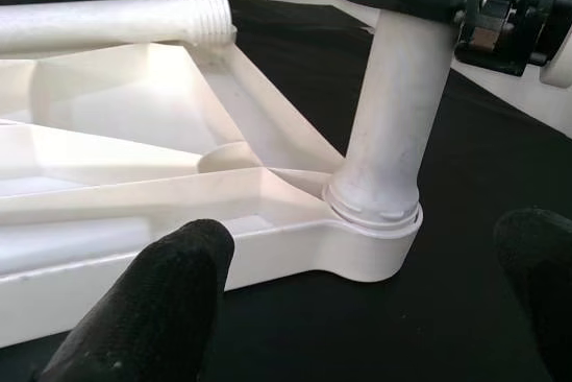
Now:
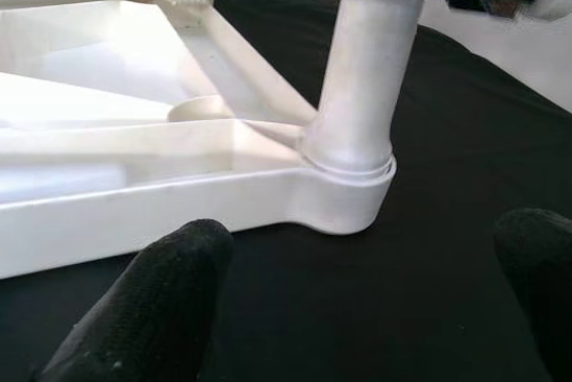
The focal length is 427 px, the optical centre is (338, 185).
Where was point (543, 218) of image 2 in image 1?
on the gripper
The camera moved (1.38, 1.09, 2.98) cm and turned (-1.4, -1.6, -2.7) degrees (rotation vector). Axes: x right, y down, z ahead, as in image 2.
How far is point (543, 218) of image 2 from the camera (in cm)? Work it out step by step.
Same point in image 1: it moves with the camera, so can't triangulate
Depth by eye ≈ 9.0 cm
